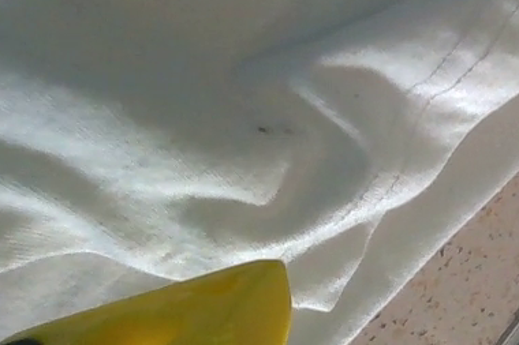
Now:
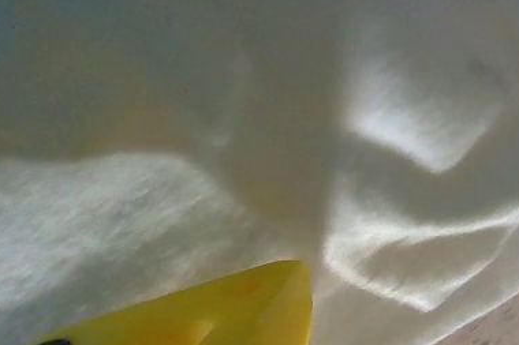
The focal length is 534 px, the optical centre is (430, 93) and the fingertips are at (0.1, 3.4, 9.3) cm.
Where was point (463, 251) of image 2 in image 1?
[332, 255]
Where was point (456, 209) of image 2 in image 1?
[292, 225]
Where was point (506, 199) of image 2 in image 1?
[324, 209]
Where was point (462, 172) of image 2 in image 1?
[284, 199]
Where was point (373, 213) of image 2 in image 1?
[229, 246]
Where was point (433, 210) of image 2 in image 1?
[271, 233]
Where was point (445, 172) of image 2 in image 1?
[271, 203]
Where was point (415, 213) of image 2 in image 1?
[258, 238]
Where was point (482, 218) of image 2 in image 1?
[311, 228]
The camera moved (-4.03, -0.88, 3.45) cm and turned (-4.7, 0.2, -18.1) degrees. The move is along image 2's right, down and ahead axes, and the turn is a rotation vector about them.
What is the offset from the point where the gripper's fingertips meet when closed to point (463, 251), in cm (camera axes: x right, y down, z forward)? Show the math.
Match in image 1: (332, 255)
Lens distortion: small
Corrected for the turn = (332, 255) rotated by (4.7, -0.2, 18.1) degrees = (294, 171)
Shift in x = 294 - 463 = -169 px
Pixels from centre = 294 - 430 = -136 px
Depth = (focal length * move right - pixels from centre * move ahead) / shift = (534 * (-4.03) - (-136) * 3.45) / (-169) = (-2152.02 - (-469.2)) / (-169) = -1682.82 / (-169) = 10.0 cm
Right of the camera = (x - centre x) * depth / focal length = (463 - 430) * 10.0 / 534 = 0.6 cm
Down from the camera = (y - centre y) * depth / focal length = (251 - 93) * 10.0 / 534 = 3.0 cm
From the fingertips = (right, down, depth) - fingertips = (0.6, 3.0, 10.0) - (0.1, 3.4, 9.3) = (0.5, -0.4, 0.7) cm
Between the fingers? maybe
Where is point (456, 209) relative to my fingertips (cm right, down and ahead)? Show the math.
Match in image 1: (292, 225)
Lens distortion: small
Corrected for the turn = (292, 225) rotated by (4.7, -0.2, 18.1) degrees = (265, 131)
Shift in x = 265 - 456 = -191 px
Pixels from centre = 265 - 430 = -165 px
Depth = (focal length * move right - pixels from centre * move ahead) / shift = (534 * (-4.03) - (-165) * 3.45) / (-191) = (-2152.02 - (-569.25)) / (-191) = -1582.77 / (-191) = 8.3 cm
Right of the camera = (x - centre x) * depth / focal length = (456 - 430) * 8.3 / 534 = 0.4 cm
Down from the camera = (y - centre y) * depth / focal length = (209 - 93) * 8.3 / 534 = 1.8 cm
From the fingertips = (right, down, depth) - fingertips = (0.4, 1.8, 8.3) - (0.1, 3.4, 9.3) = (0.3, -1.6, -1.0) cm
Between the fingers? no
